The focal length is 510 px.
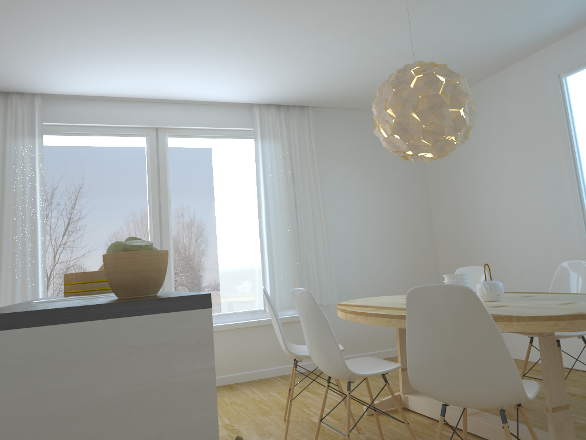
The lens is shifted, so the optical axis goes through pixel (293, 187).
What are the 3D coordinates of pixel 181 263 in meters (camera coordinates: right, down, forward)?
(-1.07, 0.72, 4.82)

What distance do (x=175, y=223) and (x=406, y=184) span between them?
8.64 ft

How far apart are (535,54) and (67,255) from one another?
451cm

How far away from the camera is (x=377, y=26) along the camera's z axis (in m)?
3.72

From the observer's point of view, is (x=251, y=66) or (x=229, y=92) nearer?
(x=251, y=66)

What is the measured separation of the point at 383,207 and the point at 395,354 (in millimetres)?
1571

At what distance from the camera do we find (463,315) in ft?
5.85

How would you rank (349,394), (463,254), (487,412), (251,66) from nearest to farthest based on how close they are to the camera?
(349,394) → (487,412) → (251,66) → (463,254)

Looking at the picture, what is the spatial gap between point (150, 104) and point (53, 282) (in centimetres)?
184

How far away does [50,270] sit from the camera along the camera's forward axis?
4.41 metres

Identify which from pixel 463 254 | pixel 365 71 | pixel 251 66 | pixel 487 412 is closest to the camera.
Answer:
pixel 487 412

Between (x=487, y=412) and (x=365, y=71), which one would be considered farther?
(x=365, y=71)

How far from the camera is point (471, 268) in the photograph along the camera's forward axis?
163 inches

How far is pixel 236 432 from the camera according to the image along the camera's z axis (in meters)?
3.24

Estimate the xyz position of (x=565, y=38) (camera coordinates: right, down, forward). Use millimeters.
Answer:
(2262, -1240, 4211)

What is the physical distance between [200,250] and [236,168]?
911 mm

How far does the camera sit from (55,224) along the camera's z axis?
14.7 feet

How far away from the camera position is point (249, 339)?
4841mm

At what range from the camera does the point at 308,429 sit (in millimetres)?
3172

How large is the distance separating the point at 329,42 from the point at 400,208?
2.44 metres

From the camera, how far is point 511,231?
478 cm

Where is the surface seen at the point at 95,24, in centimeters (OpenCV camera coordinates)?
(-131, -108, 336)

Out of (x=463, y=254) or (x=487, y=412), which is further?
(x=463, y=254)
